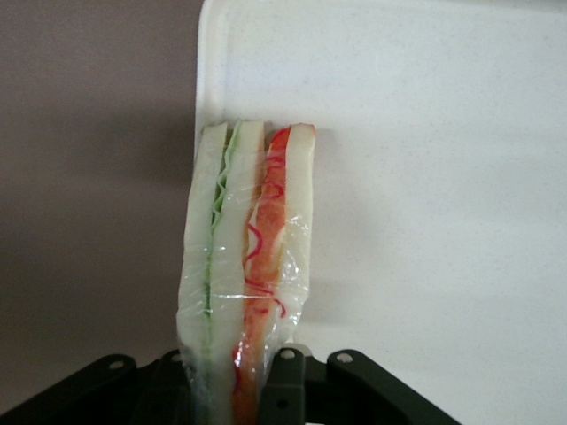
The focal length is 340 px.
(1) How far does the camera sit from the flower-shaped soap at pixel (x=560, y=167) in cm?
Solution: I'd need a view that shows the flower-shaped soap, and this one doesn't.
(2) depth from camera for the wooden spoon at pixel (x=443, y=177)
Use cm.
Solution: No wooden spoon in view, so I can't say.
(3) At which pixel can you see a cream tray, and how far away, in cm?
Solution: (x=425, y=177), 17.4 cm
